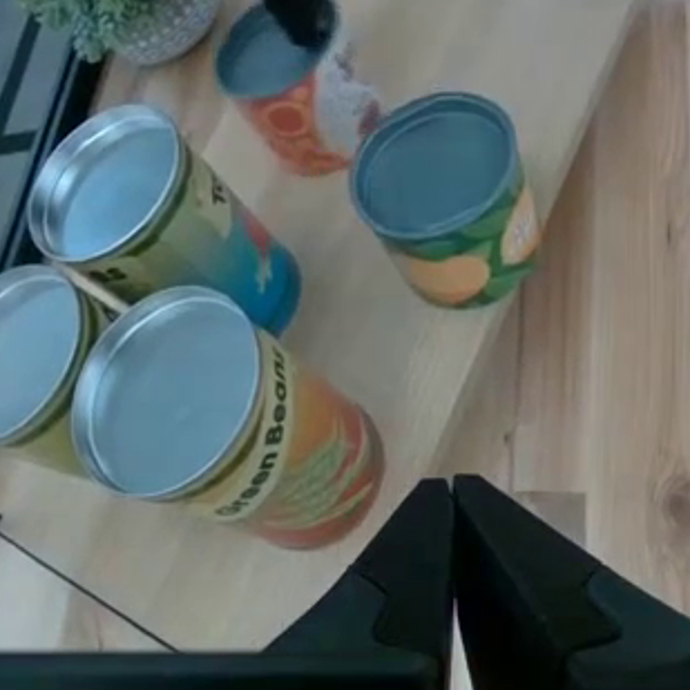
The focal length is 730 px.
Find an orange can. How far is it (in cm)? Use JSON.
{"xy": [217, 432], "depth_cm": 20.4}
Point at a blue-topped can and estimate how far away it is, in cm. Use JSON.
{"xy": [137, 217], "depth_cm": 25.3}
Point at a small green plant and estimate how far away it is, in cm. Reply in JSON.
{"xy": [97, 5], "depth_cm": 42.3}
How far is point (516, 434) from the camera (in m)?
0.32
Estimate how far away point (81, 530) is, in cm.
33.2
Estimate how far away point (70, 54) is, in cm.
51.5
